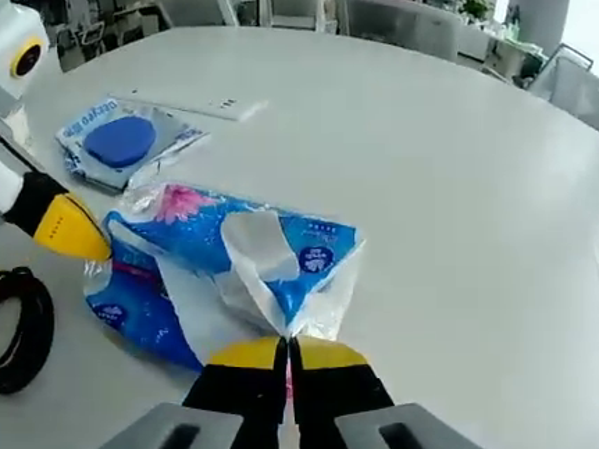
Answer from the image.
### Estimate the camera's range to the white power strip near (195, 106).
0.364 metres.

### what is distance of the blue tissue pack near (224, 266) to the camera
0.135 metres.

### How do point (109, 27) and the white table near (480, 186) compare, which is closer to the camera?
The white table near (480, 186).

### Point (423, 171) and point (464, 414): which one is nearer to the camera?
Point (464, 414).

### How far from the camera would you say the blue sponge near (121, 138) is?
0.278 metres.

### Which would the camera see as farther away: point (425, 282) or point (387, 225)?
Point (387, 225).

